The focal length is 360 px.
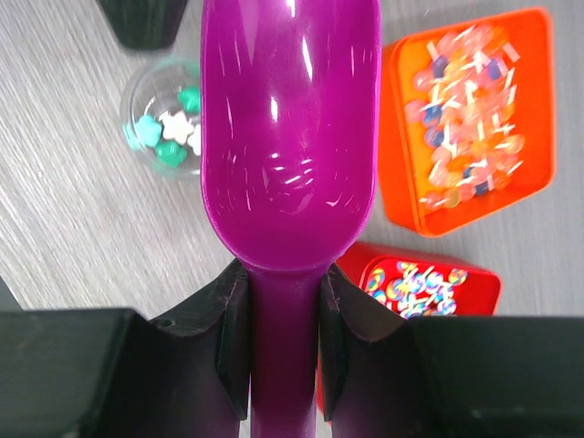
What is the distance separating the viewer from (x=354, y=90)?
0.402ft

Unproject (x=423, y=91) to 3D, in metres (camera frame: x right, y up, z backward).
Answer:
(0.135, 0.131, -0.367)

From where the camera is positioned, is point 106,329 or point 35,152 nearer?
point 106,329

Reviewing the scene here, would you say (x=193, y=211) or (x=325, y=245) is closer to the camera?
(x=325, y=245)

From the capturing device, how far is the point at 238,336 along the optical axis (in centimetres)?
8.7

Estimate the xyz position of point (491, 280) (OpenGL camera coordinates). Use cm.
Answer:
(22.3, -7.0, -40.0)

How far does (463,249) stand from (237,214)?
15.48 inches

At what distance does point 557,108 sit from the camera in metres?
0.451

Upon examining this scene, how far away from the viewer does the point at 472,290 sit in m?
0.428

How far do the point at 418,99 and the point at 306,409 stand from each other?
0.329 m

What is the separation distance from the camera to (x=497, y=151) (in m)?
0.407

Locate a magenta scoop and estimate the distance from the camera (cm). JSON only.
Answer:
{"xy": [288, 138], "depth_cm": 13.5}

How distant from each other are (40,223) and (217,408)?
0.275m

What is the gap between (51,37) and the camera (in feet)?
0.831

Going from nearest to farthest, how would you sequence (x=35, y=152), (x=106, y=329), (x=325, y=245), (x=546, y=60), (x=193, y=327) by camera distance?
(x=106, y=329) < (x=193, y=327) < (x=325, y=245) < (x=35, y=152) < (x=546, y=60)

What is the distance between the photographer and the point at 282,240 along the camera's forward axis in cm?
12.2

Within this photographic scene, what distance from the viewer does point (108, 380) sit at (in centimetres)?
3.2

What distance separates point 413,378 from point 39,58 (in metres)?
0.318
